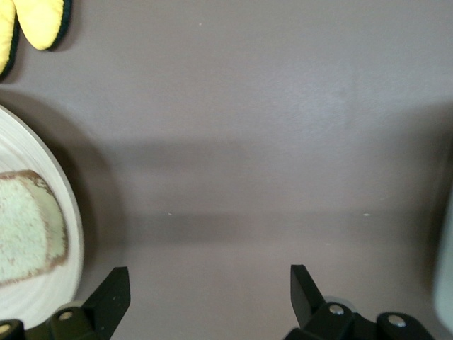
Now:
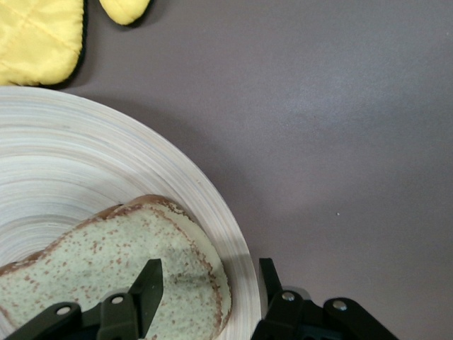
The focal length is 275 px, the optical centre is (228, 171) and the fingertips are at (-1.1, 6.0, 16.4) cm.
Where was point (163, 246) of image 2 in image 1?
[23, 205]
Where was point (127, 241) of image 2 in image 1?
[5, 196]
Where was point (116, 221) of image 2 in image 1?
[0, 182]
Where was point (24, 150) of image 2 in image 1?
out of view
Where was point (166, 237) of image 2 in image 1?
[25, 200]
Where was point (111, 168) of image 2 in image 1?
[9, 147]
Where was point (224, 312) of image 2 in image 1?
[52, 254]
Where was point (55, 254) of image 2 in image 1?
out of view
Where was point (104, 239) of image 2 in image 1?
out of view
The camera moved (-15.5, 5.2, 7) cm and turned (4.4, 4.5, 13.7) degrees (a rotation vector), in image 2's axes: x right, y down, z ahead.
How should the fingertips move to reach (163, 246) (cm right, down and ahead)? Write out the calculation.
In image 1: (23, 205)
Lens distortion: small
With the camera's turn undone = (23, 205) rotated by (-4.4, -4.5, -13.7) degrees = (1, 284)
Parallax in x = 1 - 163 = -162 px
Pixels from centre = 1 - 228 = -227 px
Depth = (focal length * move right - pixels from centre * move ahead) / parallax = (275 * (-15.5) - (-227) * 7) / (-162) = (-4262.5 - (-1589)) / (-162) = -2673.5 / (-162) = 16.5 cm
Right of the camera = (x - centre x) * depth / focal length = (163 - 228) * 16.5 / 275 = -3.9 cm
Down from the camera = (y - centre y) * depth / focal length = (246 - 171) * 16.5 / 275 = 4.5 cm
Offset = (right, down, depth) - fingertips = (-3.9, 4.5, 16.5) - (-1.1, 6.0, 16.4) = (-2.8, -1.5, 0.1) cm
Is that point where the fingertips would close? maybe
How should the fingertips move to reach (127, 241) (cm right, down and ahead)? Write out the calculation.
In image 1: (5, 196)
Lens distortion: small
With the camera's turn undone = (5, 196) rotated by (-4.4, -4.5, -13.7) degrees = (-21, 280)
Parallax in x = -21 - 127 = -148 px
Pixels from centre = -21 - 228 = -249 px
Depth = (focal length * move right - pixels from centre * move ahead) / parallax = (275 * (-15.5) - (-249) * 7) / (-148) = (-4262.5 - (-1743)) / (-148) = -2519.5 / (-148) = 17.0 cm
Right of the camera = (x - centre x) * depth / focal length = (127 - 228) * 17.0 / 275 = -6.2 cm
Down from the camera = (y - centre y) * depth / focal length = (241 - 171) * 17.0 / 275 = 4.3 cm
Offset = (right, down, depth) - fingertips = (-6.2, 4.3, 17.0) - (-1.1, 6.0, 16.4) = (-5.1, -1.7, 0.6) cm
Is that point where the fingertips would close? no
